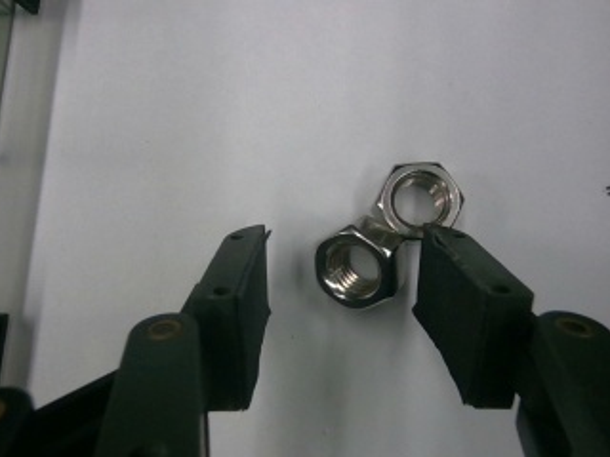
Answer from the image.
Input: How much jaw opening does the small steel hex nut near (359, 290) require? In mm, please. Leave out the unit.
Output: 24
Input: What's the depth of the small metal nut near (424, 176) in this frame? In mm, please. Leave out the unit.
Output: 110
